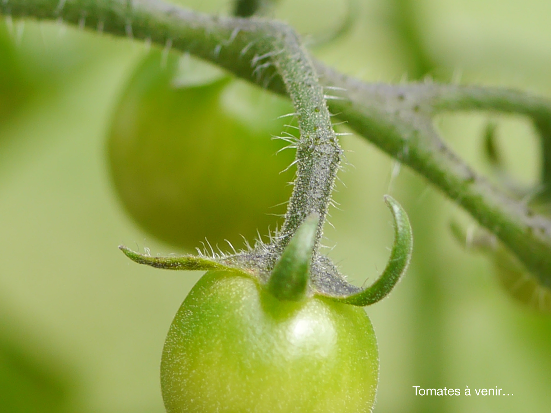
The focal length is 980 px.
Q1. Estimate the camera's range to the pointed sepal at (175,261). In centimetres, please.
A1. 7.5 cm.

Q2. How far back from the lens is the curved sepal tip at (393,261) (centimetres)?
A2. 7.1 cm.

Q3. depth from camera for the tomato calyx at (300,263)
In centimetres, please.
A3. 7.0 cm.

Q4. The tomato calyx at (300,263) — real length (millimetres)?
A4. 21 mm.

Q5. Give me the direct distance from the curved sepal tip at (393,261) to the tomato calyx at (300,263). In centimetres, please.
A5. 0.7 cm.

